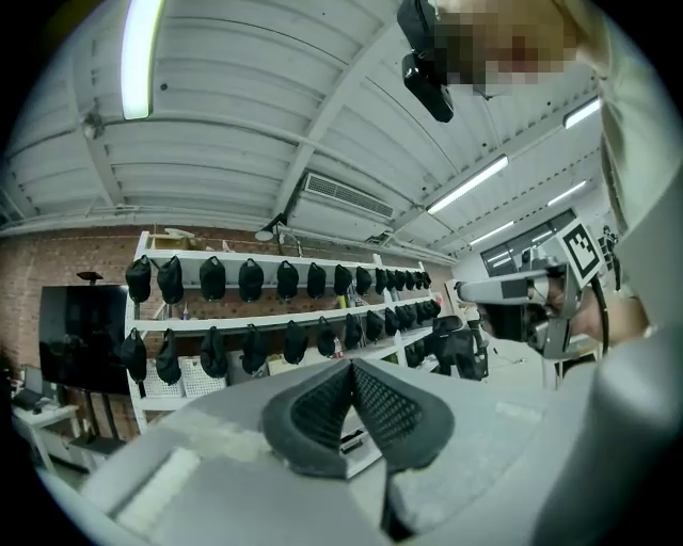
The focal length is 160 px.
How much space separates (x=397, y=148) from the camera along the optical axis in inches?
53.61

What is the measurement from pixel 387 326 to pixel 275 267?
3.552 feet

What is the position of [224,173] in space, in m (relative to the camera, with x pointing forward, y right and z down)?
(1.204, -1.205, -1.050)

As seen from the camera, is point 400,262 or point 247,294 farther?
point 400,262

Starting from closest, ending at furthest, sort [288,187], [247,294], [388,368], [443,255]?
[388,368] → [247,294] → [288,187] → [443,255]

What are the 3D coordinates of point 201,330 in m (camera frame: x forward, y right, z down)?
(0.674, -0.782, 0.277)

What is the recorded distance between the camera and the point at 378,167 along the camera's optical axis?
158.1 centimetres

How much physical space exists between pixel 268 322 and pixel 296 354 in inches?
9.85

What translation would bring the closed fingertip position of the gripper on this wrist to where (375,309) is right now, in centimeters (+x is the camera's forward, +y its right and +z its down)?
(130.6, 25.0, 22.5)

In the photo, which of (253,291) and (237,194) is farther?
(237,194)

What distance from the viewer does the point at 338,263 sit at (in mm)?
1334

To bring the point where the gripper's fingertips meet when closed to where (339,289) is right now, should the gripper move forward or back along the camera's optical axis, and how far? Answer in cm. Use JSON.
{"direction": "forward", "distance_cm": 115.2}

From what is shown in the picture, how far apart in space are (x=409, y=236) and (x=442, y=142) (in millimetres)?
2110

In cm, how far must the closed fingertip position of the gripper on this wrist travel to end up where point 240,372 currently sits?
99.7

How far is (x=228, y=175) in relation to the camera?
1.245m

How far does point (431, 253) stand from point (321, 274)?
10.505 ft

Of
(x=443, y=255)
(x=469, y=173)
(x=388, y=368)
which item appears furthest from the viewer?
(x=443, y=255)

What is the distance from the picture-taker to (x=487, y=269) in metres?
4.178

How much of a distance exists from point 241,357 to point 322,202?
157.2 cm

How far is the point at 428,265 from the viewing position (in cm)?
404.0

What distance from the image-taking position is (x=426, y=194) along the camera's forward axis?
2.102 m

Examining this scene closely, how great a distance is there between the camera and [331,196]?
1.526m

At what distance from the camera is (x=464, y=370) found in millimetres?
1290

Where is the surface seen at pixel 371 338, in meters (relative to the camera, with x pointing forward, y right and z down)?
(1.286, 0.213, 0.498)

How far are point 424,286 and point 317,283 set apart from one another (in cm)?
162.1

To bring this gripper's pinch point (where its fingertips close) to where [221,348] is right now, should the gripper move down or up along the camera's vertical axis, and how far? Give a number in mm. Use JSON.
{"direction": "down", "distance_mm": 305}

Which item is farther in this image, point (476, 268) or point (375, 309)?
point (476, 268)
